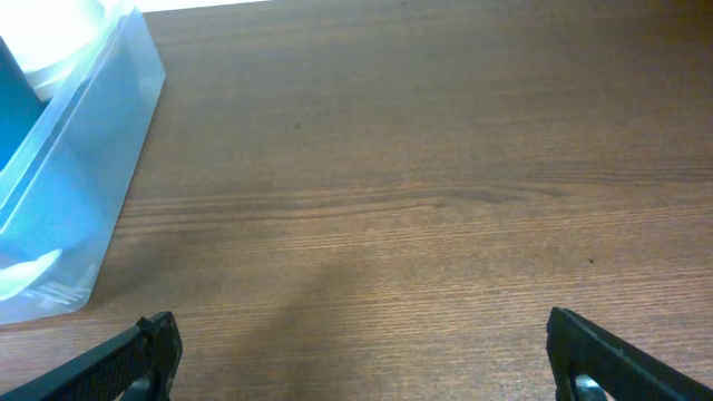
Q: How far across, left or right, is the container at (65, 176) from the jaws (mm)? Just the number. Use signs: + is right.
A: -180
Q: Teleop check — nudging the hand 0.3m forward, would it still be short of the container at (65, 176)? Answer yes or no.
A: No
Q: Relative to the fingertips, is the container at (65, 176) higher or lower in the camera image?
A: Higher
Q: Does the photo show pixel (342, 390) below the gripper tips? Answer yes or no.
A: Yes
